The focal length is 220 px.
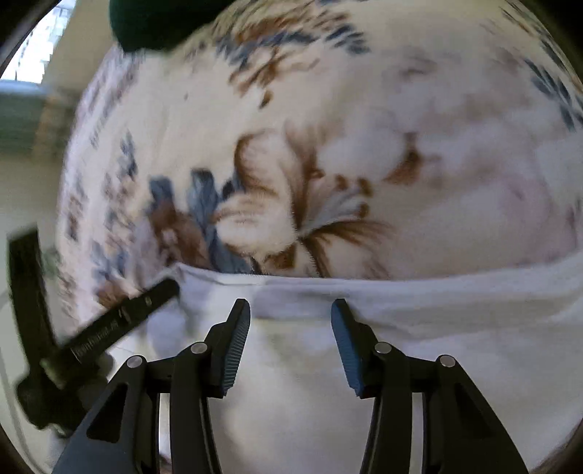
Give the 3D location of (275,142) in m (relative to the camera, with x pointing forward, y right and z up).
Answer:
(0.145, -0.010, 0.073)

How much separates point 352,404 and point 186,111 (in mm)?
302

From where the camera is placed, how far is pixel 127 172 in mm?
252

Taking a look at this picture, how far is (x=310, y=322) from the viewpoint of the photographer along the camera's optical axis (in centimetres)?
12.8

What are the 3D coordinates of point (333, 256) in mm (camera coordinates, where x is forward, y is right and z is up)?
(127, 25, -6)

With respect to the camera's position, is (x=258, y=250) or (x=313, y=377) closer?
(x=313, y=377)

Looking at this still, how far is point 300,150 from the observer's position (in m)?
0.137

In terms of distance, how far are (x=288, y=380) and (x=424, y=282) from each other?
0.102 m

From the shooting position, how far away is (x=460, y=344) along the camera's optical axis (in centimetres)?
8.4

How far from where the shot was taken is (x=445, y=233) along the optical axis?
10.0 centimetres

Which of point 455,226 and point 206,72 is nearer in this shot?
point 455,226

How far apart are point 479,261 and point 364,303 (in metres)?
0.072

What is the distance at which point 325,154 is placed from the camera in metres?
0.130

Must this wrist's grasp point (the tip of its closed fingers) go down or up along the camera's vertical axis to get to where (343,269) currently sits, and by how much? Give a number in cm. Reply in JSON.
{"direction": "up", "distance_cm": 2.3}

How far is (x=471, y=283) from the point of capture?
0.286 ft

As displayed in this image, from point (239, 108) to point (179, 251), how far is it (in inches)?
5.40

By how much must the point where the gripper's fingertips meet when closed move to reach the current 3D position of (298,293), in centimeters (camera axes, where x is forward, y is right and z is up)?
(0.2, 0.5, 0.8)

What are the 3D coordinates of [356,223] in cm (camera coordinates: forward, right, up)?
(12.2, 3.8, 1.3)

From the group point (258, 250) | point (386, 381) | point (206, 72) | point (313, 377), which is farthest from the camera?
point (206, 72)

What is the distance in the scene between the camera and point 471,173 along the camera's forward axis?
0.092 m

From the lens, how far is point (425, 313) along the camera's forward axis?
0.097m

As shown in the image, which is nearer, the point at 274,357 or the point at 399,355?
the point at 399,355

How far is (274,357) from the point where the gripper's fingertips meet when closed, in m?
0.038

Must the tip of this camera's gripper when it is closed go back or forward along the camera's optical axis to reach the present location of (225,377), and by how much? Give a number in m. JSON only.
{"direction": "back", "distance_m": 0.061}

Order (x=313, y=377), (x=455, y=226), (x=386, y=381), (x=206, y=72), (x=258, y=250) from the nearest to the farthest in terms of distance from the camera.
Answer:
(x=386, y=381) → (x=455, y=226) → (x=313, y=377) → (x=258, y=250) → (x=206, y=72)

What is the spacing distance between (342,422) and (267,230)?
0.138 metres

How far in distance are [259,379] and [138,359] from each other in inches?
3.78
